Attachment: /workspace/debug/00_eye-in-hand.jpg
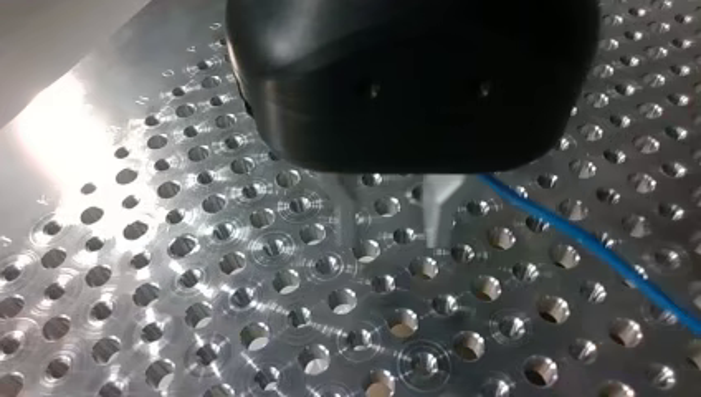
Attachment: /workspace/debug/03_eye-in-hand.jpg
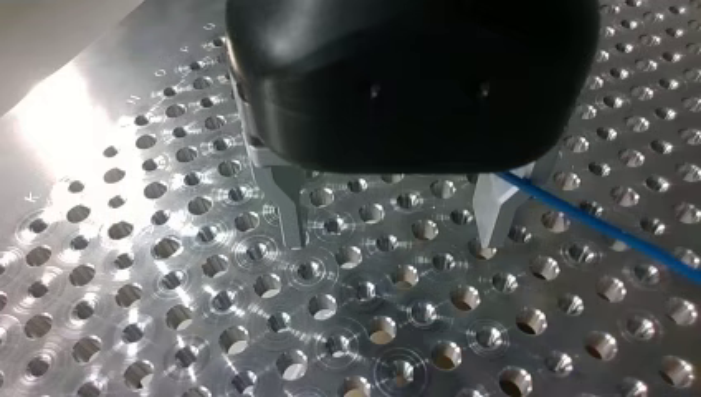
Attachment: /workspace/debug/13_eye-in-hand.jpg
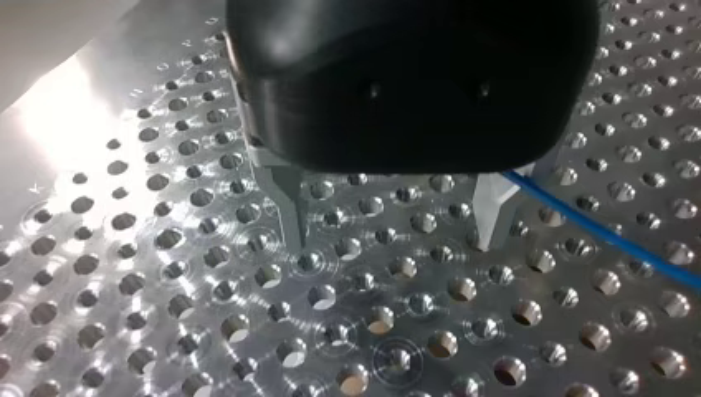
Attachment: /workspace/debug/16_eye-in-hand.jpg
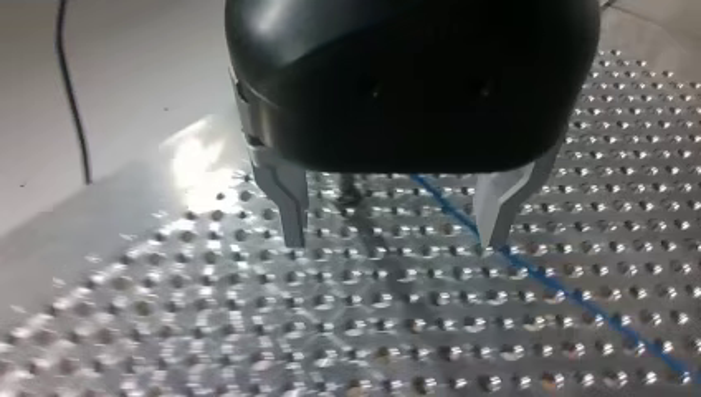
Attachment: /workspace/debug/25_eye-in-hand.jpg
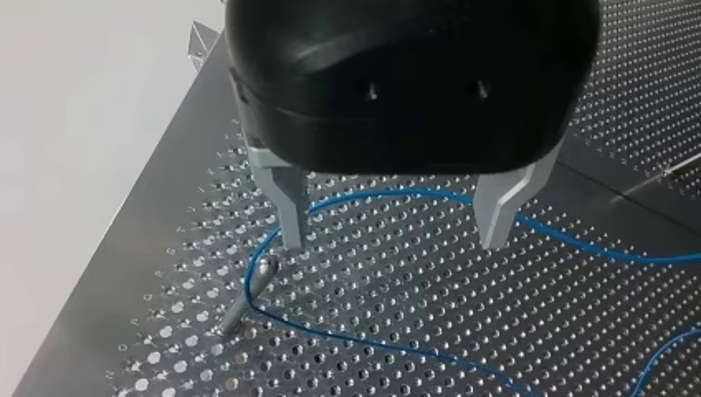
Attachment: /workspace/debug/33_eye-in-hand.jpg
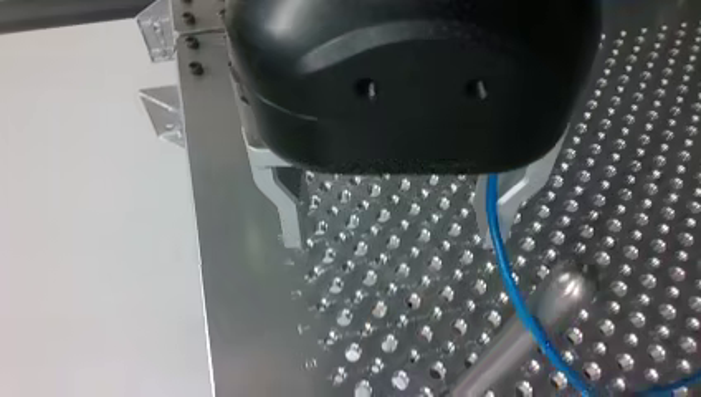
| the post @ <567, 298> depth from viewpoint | 0.124 meters |
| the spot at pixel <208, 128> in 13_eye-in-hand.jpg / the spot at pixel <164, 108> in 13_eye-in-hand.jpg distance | 0.026 meters |
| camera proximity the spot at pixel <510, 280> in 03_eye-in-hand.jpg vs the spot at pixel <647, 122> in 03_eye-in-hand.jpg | The spot at pixel <510, 280> in 03_eye-in-hand.jpg |
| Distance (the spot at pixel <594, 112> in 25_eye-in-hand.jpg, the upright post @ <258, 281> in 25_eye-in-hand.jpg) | 0.577 meters |
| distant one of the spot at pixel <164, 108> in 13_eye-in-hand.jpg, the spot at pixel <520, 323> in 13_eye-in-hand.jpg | The spot at pixel <164, 108> in 13_eye-in-hand.jpg |
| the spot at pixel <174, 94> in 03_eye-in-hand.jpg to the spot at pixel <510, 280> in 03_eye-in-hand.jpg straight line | 0.163 meters |
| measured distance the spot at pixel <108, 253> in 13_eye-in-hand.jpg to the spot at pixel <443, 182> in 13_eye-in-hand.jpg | 0.123 meters |
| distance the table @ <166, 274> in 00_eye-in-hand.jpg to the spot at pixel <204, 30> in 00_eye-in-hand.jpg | 0.142 meters |
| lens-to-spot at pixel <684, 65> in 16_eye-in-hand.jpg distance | 0.375 meters |
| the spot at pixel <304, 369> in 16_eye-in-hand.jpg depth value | 0.223 meters |
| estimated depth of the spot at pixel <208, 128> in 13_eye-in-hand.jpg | 0.211 meters |
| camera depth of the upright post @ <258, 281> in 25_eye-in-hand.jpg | 0.276 meters |
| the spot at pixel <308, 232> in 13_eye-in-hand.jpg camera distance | 0.177 meters |
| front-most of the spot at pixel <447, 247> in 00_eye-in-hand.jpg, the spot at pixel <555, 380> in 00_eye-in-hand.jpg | The spot at pixel <555, 380> in 00_eye-in-hand.jpg |
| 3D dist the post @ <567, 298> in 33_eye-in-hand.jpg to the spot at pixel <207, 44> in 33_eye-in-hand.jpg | 0.350 meters |
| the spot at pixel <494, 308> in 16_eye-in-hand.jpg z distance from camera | 0.242 meters |
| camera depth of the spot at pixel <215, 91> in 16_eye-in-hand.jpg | 0.350 meters |
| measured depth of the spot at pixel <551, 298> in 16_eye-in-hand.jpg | 0.246 meters |
